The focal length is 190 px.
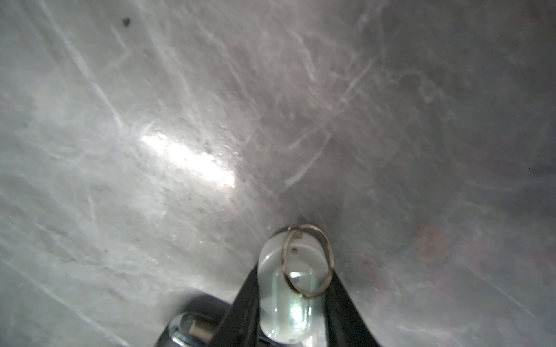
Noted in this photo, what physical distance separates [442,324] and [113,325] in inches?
6.88

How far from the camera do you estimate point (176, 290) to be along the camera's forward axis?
9.5 centimetres

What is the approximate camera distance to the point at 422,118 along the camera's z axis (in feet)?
0.232

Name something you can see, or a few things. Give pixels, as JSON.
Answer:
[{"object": "split ring", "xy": [308, 261]}]

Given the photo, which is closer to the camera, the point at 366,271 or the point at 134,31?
the point at 134,31

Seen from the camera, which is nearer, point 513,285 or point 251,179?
point 251,179

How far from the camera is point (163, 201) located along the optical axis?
80mm

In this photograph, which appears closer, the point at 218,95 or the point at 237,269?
the point at 218,95

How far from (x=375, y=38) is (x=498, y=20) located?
0.039 m

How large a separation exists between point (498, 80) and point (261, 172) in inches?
3.47

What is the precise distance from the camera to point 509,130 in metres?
0.073

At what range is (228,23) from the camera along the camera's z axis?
0.199ft

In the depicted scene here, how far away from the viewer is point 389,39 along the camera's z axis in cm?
6.3

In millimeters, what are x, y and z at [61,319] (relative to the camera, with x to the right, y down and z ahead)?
(-115, 72, 100)

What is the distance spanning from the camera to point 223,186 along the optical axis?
0.078 m

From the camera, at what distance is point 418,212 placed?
8.3 cm

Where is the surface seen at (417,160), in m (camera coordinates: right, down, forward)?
(0.051, -0.003, 0.076)
